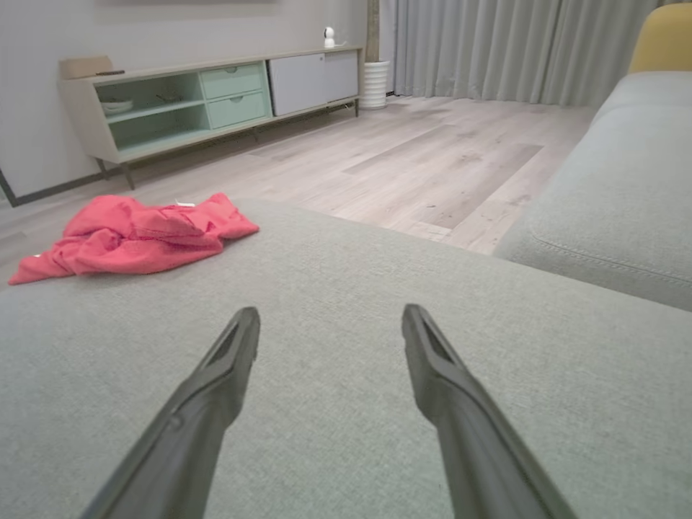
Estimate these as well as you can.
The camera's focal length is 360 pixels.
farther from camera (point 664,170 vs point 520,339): point 664,170
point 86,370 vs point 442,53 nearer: point 86,370
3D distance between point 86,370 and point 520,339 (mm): 328
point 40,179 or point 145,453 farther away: point 40,179
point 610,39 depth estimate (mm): 2782
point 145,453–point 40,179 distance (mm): 2309
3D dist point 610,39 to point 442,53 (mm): 1318
